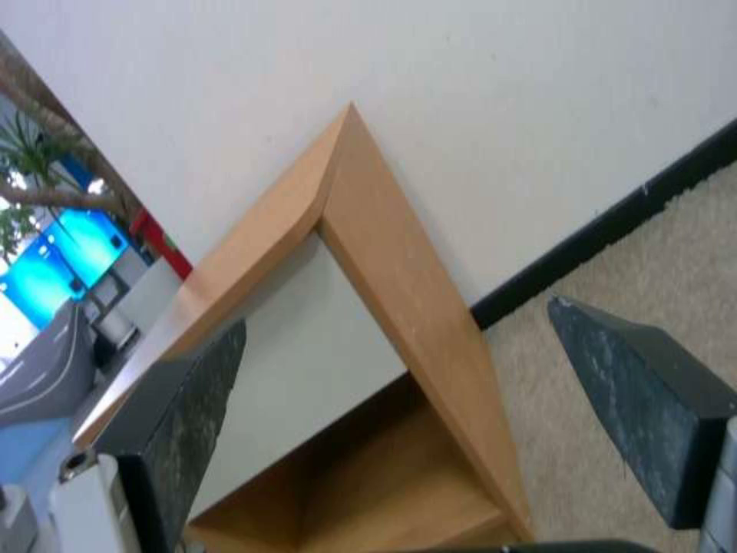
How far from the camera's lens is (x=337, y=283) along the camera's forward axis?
35.2cm

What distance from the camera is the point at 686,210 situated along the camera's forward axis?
25.93 inches

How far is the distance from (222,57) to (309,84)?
14.4 centimetres

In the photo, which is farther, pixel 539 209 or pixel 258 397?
pixel 539 209

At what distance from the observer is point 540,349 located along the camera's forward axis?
27.02 inches

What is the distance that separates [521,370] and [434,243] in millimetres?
237

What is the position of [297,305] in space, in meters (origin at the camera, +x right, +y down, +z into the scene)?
(-0.071, 0.020, 0.368)

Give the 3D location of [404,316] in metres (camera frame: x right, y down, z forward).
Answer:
(0.037, 0.030, 0.401)

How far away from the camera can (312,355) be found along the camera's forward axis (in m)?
0.396

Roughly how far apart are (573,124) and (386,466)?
0.540 meters

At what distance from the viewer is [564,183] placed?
0.671 metres

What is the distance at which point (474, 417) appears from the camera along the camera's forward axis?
1.556 ft

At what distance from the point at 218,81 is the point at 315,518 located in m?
0.597

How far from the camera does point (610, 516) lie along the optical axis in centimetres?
46.5

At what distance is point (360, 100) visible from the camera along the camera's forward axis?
626 mm

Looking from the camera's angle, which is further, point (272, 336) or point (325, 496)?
point (325, 496)

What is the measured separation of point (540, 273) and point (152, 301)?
1.014 m

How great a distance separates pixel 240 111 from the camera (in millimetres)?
640

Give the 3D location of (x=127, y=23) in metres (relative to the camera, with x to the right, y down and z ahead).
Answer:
(-0.388, -0.305, 0.594)

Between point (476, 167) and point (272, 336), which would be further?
point (476, 167)

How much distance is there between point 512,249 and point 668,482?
0.687 metres
